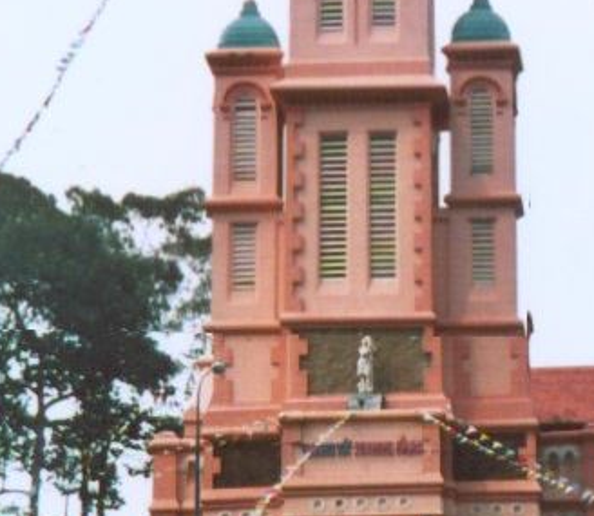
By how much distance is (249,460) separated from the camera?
4086cm

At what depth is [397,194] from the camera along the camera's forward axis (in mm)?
41266

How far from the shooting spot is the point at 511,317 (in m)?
41.5

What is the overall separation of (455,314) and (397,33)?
692 centimetres

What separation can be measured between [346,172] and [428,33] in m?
4.02

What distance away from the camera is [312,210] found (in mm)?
41255

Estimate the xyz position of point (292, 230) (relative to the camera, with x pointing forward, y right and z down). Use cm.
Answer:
(4112, -10, -64)

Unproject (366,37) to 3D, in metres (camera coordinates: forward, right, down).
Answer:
(42.14, 1.69, -5.35)

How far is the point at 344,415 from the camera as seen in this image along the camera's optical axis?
1564 inches

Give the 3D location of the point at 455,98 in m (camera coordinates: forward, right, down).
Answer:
(43.02, 3.92, -3.95)

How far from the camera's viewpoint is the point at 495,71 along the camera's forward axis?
43.2 metres

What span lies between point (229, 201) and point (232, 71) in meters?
3.41

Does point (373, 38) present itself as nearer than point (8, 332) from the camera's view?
Yes

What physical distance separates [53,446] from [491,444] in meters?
18.6

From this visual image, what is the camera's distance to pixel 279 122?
43.5 metres

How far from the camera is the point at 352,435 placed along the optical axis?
3964 centimetres

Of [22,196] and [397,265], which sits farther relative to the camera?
[22,196]

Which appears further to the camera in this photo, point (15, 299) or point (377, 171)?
point (15, 299)

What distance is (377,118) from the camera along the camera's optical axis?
4163cm

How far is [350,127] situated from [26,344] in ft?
52.9

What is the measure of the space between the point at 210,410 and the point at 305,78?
26.9 feet
